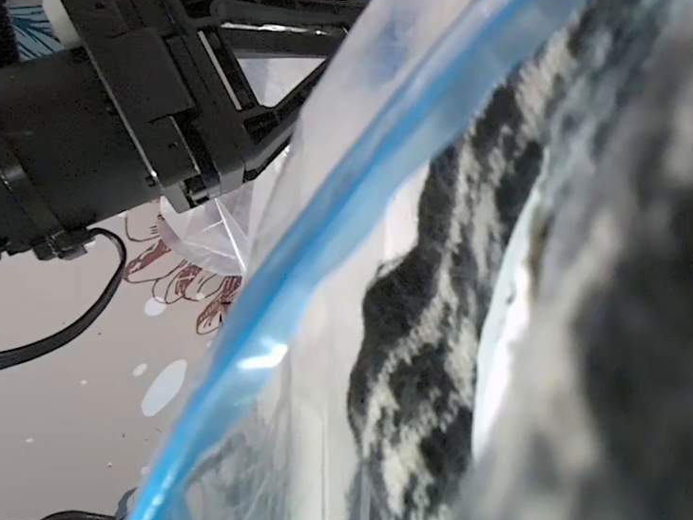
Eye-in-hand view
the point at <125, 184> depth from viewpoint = 9.1 inches
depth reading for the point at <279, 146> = 8.9 inches
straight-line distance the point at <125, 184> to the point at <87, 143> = 0.6 inches
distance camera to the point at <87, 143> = 8.8 inches
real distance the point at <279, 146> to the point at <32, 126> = 2.5 inches
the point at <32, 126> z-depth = 8.8 inches
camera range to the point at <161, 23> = 8.7 inches
